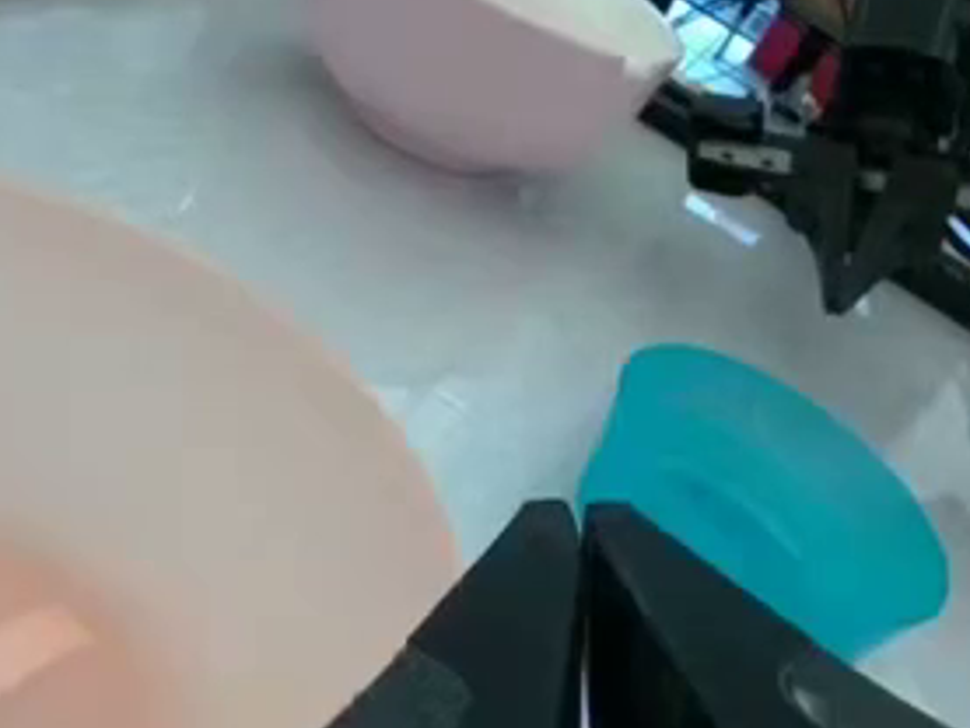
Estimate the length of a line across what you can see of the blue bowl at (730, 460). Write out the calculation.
True size ≈ 12.4 cm
Edges: (616, 402), (942, 600)
Size in pixels = √((942 - 616)² + (600 - 402)²) = 381 px
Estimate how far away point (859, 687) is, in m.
0.069
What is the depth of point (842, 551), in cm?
40.5
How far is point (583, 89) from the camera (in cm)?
49.9
